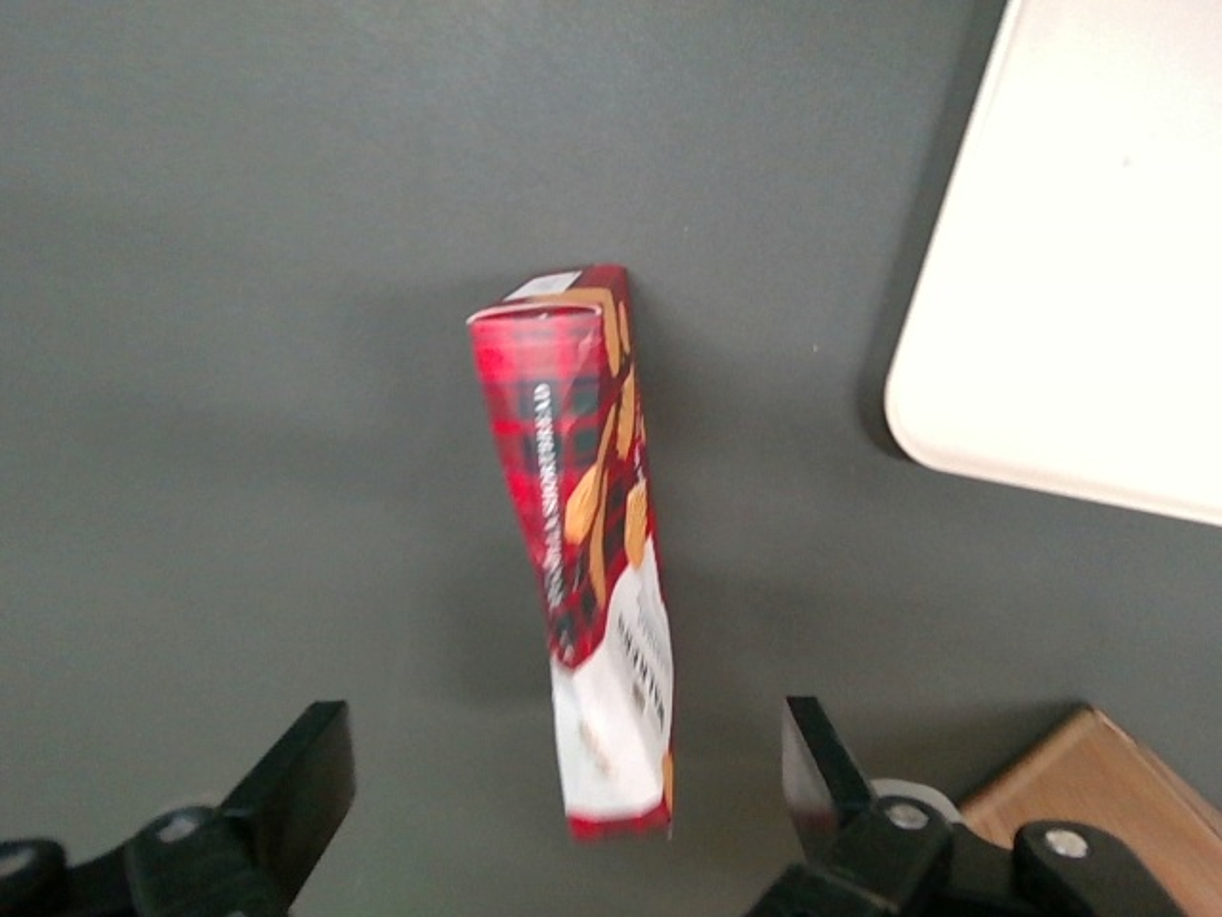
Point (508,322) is 0.102m above the tabletop.
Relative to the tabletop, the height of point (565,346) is 0.103m.
